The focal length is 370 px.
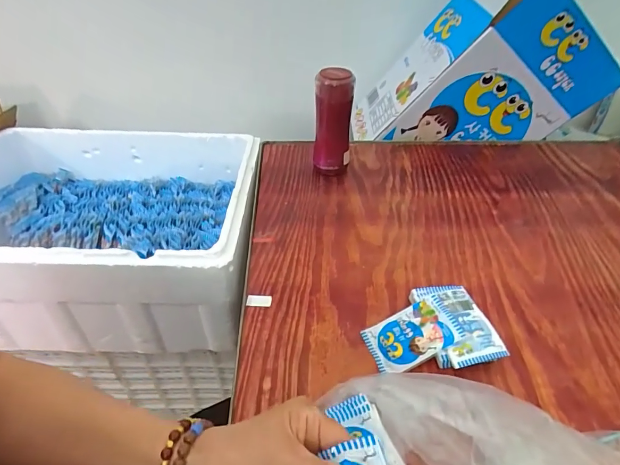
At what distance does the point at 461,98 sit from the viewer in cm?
78.4

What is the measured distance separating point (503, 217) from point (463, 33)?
0.42m

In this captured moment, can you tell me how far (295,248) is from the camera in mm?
583

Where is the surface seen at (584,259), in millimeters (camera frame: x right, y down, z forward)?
(420, 42, 571)

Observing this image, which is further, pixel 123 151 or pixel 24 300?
pixel 123 151

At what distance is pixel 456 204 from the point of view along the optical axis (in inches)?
26.63

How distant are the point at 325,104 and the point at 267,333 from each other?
0.41 meters

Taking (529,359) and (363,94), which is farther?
(363,94)

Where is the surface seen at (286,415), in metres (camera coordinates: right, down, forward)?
(-0.017, 0.130, 0.266)

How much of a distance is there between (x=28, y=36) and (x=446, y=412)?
3.872 feet

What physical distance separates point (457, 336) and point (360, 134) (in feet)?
2.06

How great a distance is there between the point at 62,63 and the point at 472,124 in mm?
999

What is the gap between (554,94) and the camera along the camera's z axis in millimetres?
775

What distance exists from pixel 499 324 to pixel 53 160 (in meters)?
0.95

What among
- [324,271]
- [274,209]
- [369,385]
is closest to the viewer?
[369,385]

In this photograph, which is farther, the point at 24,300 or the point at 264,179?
the point at 264,179

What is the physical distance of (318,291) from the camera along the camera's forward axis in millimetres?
511

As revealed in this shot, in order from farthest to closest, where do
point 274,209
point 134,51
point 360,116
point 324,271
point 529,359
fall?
point 360,116
point 134,51
point 274,209
point 324,271
point 529,359

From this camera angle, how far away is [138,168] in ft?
2.90

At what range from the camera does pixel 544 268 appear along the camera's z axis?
55.9cm

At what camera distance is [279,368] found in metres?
0.43

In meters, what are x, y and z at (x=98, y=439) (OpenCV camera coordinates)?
(-0.156, 0.153, 0.277)

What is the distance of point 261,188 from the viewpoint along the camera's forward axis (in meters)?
0.69
